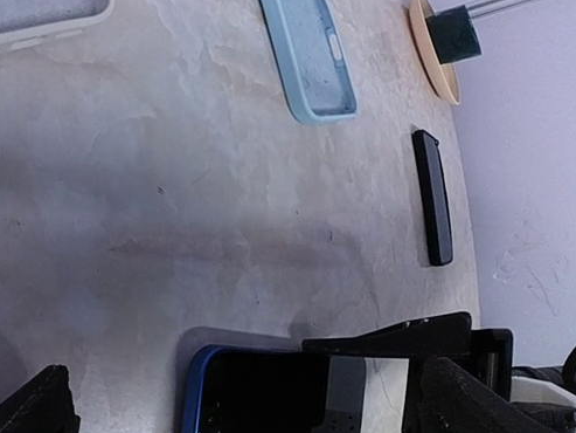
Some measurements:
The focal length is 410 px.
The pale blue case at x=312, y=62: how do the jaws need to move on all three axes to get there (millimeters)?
Right by 46 mm, up by 45 mm and forward by 205 mm
